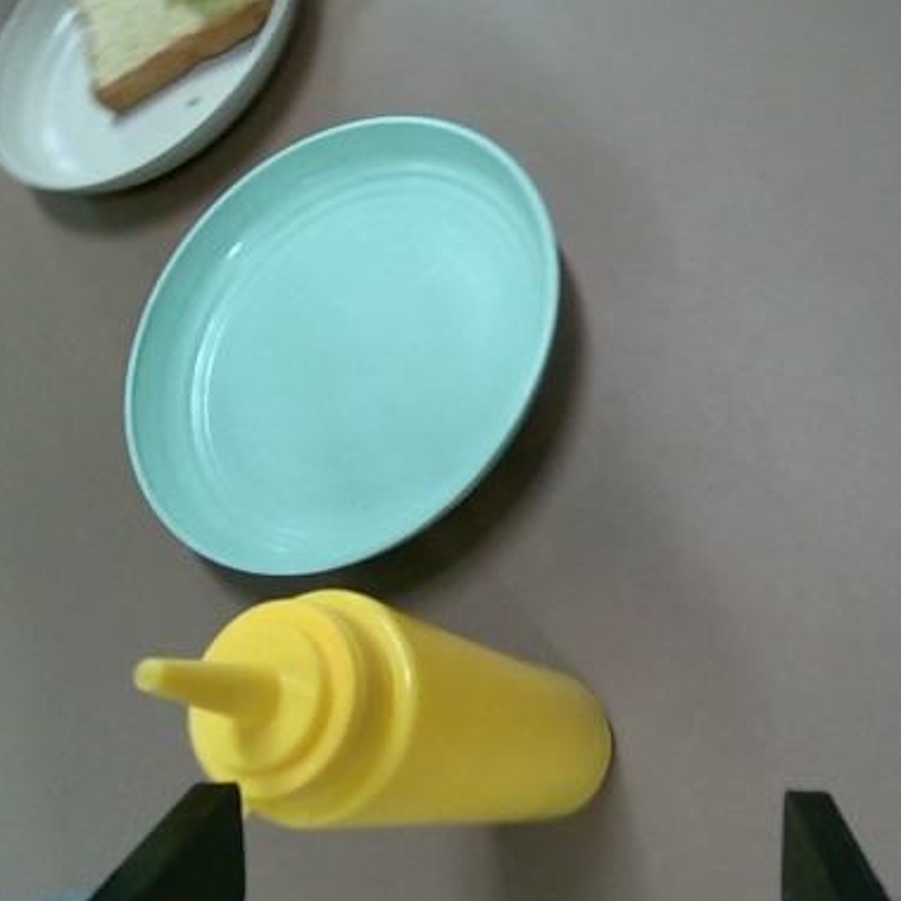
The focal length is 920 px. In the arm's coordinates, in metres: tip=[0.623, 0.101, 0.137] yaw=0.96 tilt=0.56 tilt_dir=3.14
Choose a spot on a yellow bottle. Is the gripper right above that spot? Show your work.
Yellow bottle: at (350, 714)
Where the gripper would land: (692, 800)
Offset right in the image ≈ -0.031 m
Offset up in the image ≈ 0.017 m
Image right, in the arm's axes = (cos(yaw), sin(yaw)) = (cos(0.96), sin(0.96)) = (0.574, 0.819)
Image up, in the arm's axes = (-sin(yaw), cos(yaw)) = (-0.819, 0.574)
Move = offset right · image right + offset up · image up = -0.031 · (0.574, 0.819) + 0.017 · (-0.819, 0.574) = (-0.032, -0.016) m
New position = tip + move = (0.623, 0.101) + (-0.032, -0.016) = (0.591, 0.085) m
Distance to move = √((-0.032)² + (-0.016)²) = 0.036 m
Lined up (within 0.02 m)? 0.036 ≥ 0.02, so no
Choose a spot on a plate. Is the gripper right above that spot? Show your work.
Plate: at (345, 334)
Where the gripper would land: (692, 800)
Offset right in the image ≈ -0.138 m
Offset up in the image ≈ 0.187 m
Image right, in the arm's axes = (cos(yaw), sin(yaw)) = (cos(0.96), sin(0.96)) = (0.574, 0.819)
Image up, in the arm's axes = (-sin(yaw), cos(yaw)) = (-0.819, 0.574)
Move = offset right · image right + offset up · image up = -0.138 · (0.574, 0.819) + 0.187 · (-0.819, 0.574) = (-0.232, -0.006) m
New position = tip + move = (0.623, 0.101) + (-0.232, -0.006) = (0.391, 0.095) m
Distance to move = √((-0.232)² + (-0.006)²) = 0.232 m
Lined up (within 0.02 m)? 0.232 ≥ 0.02, so no
